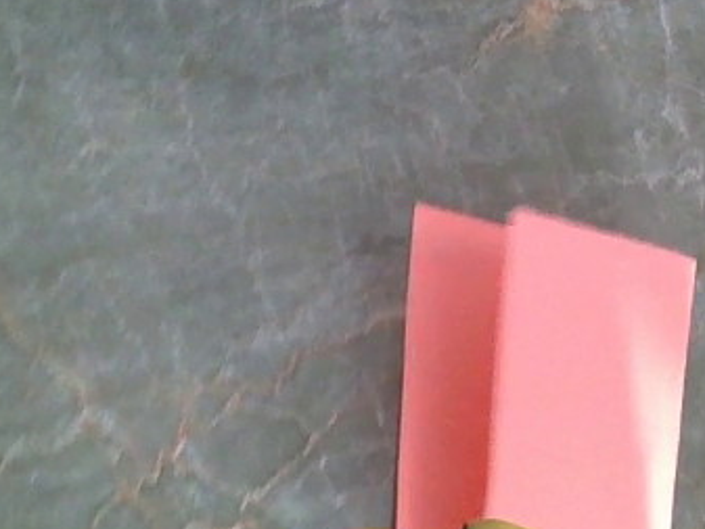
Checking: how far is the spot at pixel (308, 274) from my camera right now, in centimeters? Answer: 16.4 cm
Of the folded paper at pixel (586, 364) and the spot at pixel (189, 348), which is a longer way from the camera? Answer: The folded paper at pixel (586, 364)
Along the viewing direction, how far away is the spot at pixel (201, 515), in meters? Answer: 0.148 m
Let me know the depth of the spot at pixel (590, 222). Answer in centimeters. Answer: 22.1 cm
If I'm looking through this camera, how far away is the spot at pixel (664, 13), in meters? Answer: 0.249 m
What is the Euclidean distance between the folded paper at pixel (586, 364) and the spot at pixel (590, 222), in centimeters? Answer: 5.7 cm
